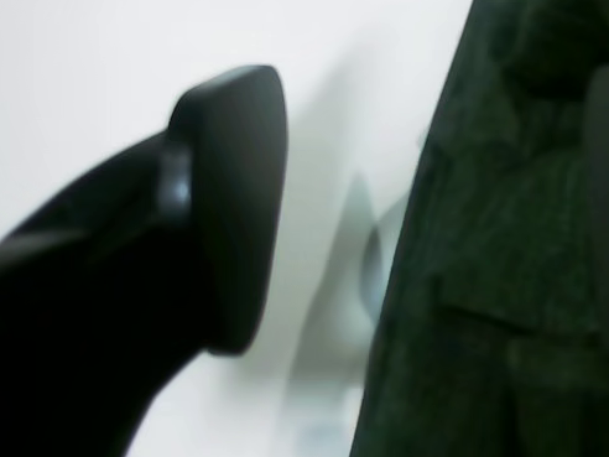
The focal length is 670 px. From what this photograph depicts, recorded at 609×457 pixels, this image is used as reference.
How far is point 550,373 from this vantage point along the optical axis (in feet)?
0.45

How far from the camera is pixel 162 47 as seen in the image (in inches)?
6.29

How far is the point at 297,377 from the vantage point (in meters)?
0.16

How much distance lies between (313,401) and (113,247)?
0.313 feet

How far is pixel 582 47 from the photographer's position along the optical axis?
133mm

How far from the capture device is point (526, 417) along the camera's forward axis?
13.9 cm

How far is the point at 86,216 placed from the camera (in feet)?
0.26

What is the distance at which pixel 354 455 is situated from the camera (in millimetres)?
150

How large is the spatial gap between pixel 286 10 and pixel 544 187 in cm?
7.1

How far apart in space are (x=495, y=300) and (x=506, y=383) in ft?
0.06

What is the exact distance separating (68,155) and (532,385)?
0.11 m

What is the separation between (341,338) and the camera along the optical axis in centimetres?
16.0

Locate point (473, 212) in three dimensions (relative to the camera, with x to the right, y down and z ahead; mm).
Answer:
(37, -3, 146)

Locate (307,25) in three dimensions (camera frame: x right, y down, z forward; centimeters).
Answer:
(0.1, -4.7, 15.6)

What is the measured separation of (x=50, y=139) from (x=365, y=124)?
6.9 centimetres

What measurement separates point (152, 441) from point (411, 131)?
0.09 meters

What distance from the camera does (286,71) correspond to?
0.515 feet

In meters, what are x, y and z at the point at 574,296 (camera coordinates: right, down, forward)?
(0.057, 0.015, 0.135)
